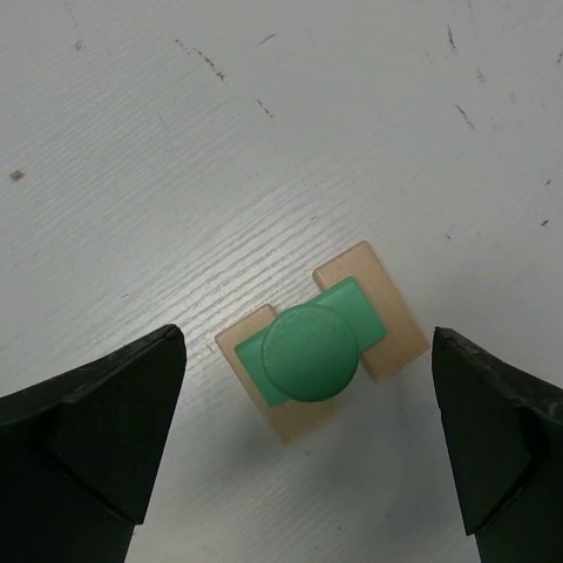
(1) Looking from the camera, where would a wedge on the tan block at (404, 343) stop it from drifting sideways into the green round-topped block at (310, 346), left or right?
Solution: left
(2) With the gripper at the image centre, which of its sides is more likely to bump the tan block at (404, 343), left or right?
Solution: right
